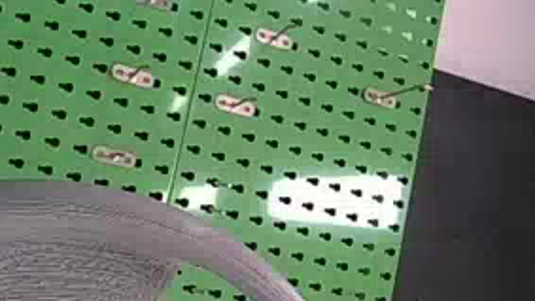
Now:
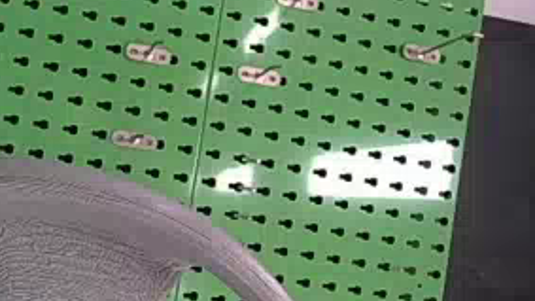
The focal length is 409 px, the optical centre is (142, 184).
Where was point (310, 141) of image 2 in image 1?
[278, 169]
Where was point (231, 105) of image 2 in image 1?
[207, 130]
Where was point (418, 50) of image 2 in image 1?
[377, 94]
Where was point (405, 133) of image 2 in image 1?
[362, 169]
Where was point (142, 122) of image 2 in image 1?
[122, 140]
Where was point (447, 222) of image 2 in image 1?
[394, 253]
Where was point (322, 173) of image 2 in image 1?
[287, 200]
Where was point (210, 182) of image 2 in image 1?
[183, 202]
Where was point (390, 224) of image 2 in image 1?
[344, 252]
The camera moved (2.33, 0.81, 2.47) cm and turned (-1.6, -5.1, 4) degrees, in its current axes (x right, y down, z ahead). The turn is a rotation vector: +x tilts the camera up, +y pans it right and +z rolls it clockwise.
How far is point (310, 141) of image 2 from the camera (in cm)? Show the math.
In image 1: (278, 169)
Lens distortion: small
Corrected for the turn = (278, 169) rotated by (1.6, 5.1, -4) degrees = (318, 146)
Disparity in x = 318 - 310 = 8 px, too small to triangulate
Estimated depth ≈ 72.9 cm
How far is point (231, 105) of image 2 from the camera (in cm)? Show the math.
In image 1: (207, 130)
Lens distortion: small
Corrected for the turn = (207, 130) rotated by (1.6, 5.1, -4) degrees = (241, 111)
Disparity in x = 241 - 231 = 10 px
Pixels from centre = 241 - 142 = 99 px
Depth = (focal length × move right - pixels from centre × move ahead) / disparity = (409 × 2.33 - 99 × 2.47) / 10 = (952.97 - 244.53) / 10 = 708.44 / 10 = 70.8 cm
